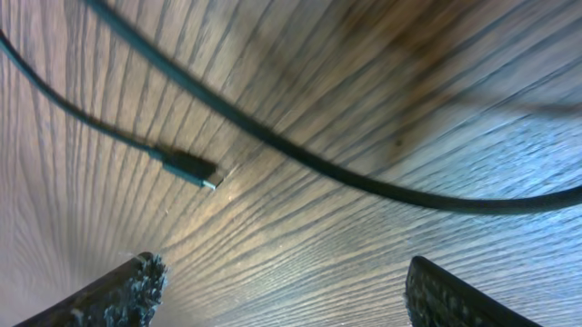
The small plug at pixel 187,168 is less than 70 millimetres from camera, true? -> no
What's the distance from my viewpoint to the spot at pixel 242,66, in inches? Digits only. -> 4.5
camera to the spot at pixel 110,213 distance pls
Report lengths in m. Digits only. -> 0.210
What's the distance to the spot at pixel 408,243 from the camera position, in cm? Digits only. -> 13.3
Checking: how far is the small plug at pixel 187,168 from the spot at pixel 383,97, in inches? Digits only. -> 3.8
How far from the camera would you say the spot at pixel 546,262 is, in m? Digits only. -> 0.115
